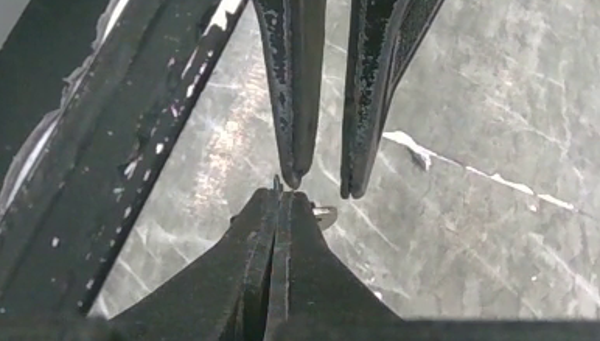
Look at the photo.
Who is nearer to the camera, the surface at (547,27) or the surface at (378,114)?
Pretty sure it's the surface at (378,114).
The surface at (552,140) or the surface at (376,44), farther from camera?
Farther: the surface at (552,140)
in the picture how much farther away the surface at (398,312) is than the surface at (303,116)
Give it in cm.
By about 20.0 centimeters.
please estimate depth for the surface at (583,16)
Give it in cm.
Estimated at 39.0 centimeters.
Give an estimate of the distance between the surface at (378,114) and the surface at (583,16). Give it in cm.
About 29.9 centimeters, straight-line.
